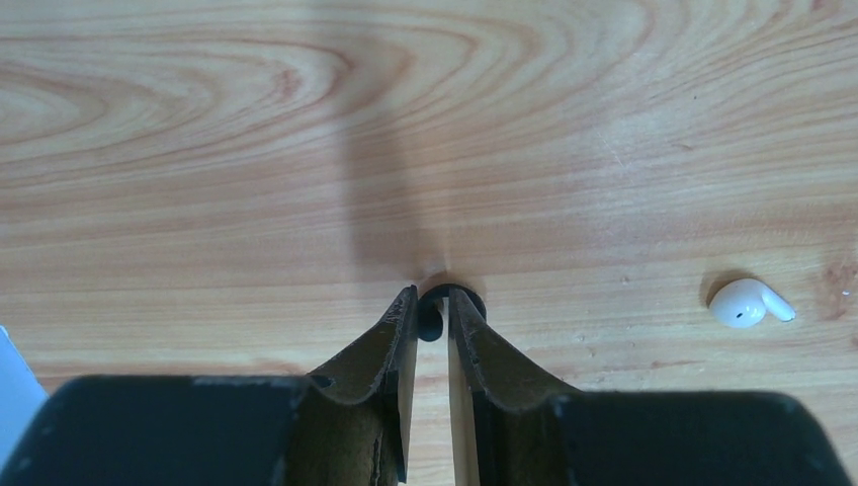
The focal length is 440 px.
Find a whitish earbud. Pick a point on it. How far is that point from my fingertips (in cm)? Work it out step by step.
Where the fingertips would meet: pixel (432, 298), depth ≈ 14.9 cm
Whitish earbud: pixel (743, 301), depth ≈ 14.8 cm
Ahead = object depth − fingertip depth = 14.8 − 14.9 = -0.1 cm
Right of the fingertips ≈ 10.6 cm
Down from the fingertips ≈ 0.1 cm
Straight-line distance = √(ahead² + right² + down²) = √((-0.1)² + 10.6² + 0.1²) = 10.6 cm
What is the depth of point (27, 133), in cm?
13.9
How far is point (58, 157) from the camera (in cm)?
14.2
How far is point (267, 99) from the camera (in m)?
0.132
